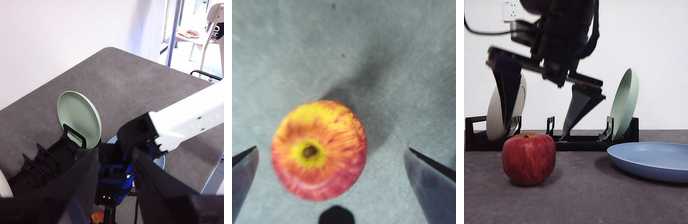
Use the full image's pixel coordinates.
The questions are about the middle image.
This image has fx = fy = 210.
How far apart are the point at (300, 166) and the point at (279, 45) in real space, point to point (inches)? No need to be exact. 5 in
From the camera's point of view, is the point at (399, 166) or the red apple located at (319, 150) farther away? the point at (399, 166)
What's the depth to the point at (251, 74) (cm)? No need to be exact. 21 cm
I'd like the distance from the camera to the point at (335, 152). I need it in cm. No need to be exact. 14 cm
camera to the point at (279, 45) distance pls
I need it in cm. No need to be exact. 21 cm
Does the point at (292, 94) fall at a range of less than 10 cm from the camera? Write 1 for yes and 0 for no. 0
